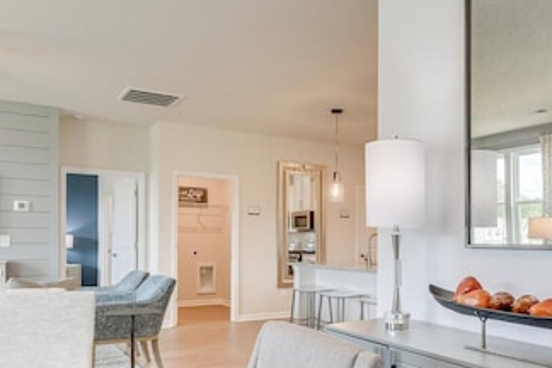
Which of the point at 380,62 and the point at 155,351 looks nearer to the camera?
the point at 380,62

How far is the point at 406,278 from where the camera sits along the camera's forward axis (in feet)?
7.83

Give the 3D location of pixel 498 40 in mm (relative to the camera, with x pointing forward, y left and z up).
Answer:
(1968, -905, 582)

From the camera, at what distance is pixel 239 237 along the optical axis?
722 cm

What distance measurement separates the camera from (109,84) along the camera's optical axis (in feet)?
17.7

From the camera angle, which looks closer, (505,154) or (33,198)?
(505,154)

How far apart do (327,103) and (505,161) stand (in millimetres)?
3877

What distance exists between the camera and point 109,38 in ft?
13.7

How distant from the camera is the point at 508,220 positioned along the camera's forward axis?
1.86m

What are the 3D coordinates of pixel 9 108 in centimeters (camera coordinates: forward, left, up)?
(621, 292, 83)

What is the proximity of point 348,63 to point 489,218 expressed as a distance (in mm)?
2756

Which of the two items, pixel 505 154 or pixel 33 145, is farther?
pixel 33 145

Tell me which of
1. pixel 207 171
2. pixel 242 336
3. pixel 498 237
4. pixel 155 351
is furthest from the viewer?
pixel 207 171

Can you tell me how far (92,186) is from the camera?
9080 mm

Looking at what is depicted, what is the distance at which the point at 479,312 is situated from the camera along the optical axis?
1.62 metres

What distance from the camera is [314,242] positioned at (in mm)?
7658

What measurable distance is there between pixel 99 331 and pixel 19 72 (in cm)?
264

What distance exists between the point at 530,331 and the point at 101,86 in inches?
190

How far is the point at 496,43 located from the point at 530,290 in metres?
0.99

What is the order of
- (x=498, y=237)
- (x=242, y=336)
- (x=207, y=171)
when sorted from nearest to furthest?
(x=498, y=237), (x=242, y=336), (x=207, y=171)

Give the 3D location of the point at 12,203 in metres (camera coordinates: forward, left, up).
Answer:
(6.15, 2.88, -0.24)

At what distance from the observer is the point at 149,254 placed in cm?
704

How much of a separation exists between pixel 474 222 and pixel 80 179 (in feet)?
26.6
